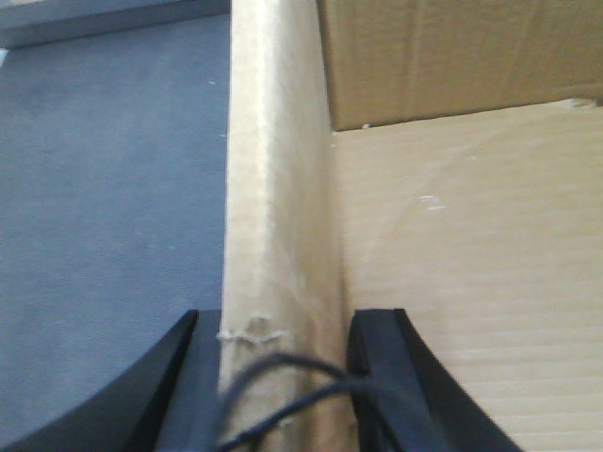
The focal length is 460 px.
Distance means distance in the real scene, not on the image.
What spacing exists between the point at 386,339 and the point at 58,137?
70.8 cm

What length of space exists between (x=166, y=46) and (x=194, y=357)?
756 mm

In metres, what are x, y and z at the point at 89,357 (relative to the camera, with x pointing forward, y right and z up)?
(0.477, -0.200, -0.153)

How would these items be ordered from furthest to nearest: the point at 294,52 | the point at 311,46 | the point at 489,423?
the point at 311,46, the point at 294,52, the point at 489,423

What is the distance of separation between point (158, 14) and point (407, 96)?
620mm

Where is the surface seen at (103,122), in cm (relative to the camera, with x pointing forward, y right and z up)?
(69.7, -27.2, 12.1)

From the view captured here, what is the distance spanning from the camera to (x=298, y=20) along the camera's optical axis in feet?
0.486

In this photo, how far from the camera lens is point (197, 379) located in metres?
0.086

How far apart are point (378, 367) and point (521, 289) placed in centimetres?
20.9

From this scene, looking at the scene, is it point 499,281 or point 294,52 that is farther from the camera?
point 499,281

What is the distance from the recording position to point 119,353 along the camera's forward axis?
1.552 ft

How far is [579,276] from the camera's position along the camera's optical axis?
0.261 meters

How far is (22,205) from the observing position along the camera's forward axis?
624 mm

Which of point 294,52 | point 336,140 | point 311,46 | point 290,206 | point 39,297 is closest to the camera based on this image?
point 290,206

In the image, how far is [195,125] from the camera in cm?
65.6

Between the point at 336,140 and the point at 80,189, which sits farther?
the point at 80,189

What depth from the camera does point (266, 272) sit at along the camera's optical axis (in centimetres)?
8.7

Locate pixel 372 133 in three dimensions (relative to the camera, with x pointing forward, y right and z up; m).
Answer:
(0.321, 0.057, 0.049)

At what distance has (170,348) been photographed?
0.296 feet

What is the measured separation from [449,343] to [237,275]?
7.90 inches

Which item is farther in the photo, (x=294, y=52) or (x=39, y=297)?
(x=39, y=297)

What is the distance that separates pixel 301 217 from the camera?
120 millimetres

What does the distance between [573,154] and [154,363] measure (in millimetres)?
293
